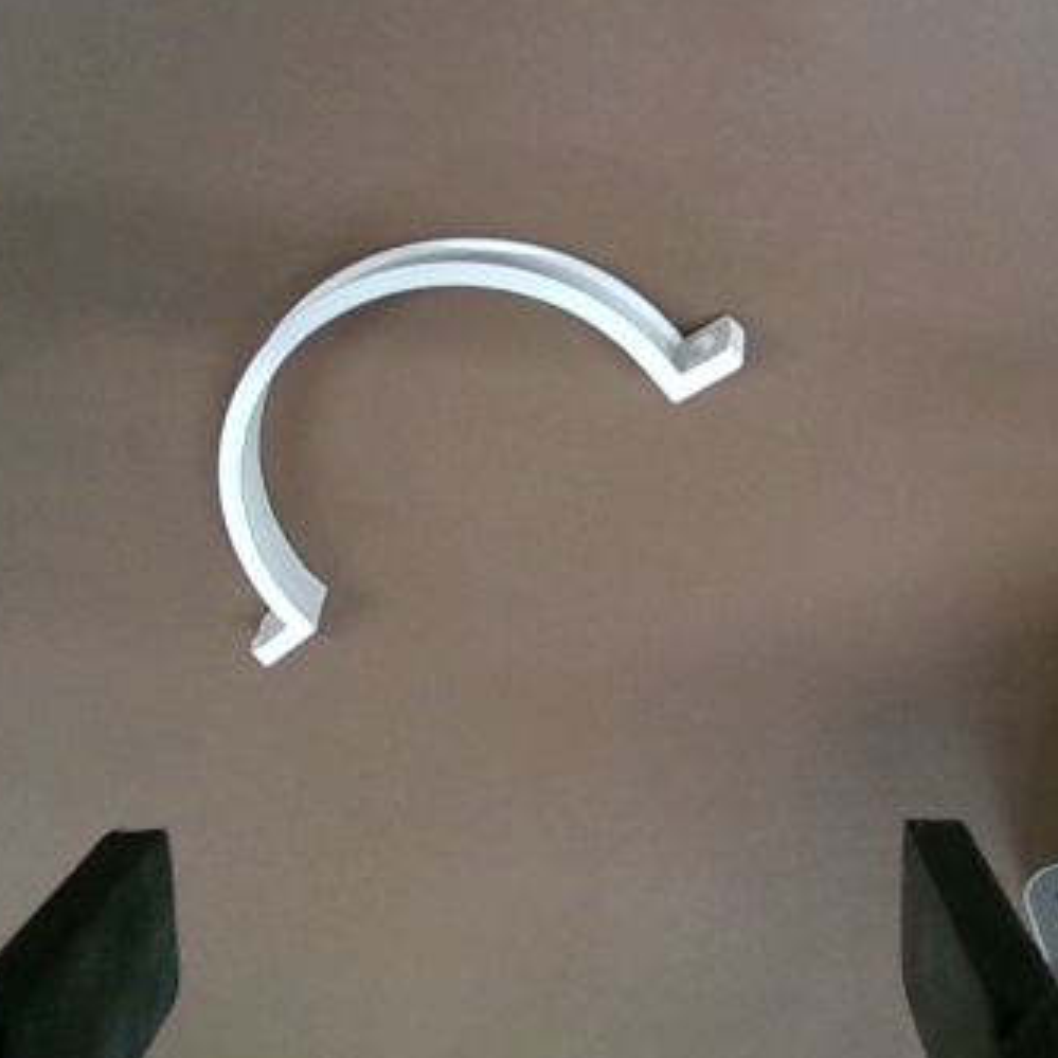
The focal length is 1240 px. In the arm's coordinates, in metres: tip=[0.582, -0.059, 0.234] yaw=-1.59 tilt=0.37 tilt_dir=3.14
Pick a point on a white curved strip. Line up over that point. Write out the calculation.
White curved strip: pixel (525, 271)
Where the gripper would land: (581, 238)
Error right in the picture: about -0.017 m
Error up in the picture: about -0.003 m
Picture right, in the arm's axes = (cos(yaw), sin(yaw)) = (cos(-1.59), sin(-1.59)) = (-0.019, -1.000)
Picture up, in the arm's axes = (-sin(yaw), cos(yaw)) = (1.000, -0.019)
Move = error right * picture right + error up * picture up = -0.017 * (-0.019, -1.000) + (-0.003) * (1.000, -0.019) = (-0.003, 0.017) m
Target = tip + move = (0.582, -0.059) + (-0.003, 0.017) = (0.579, -0.042) m
Length of the move = sqrt((-0.003)^2 + 0.017^2) = 0.017 m
Lined up before the move (within 0.02 m)? 0.017 < 0.02, so yes
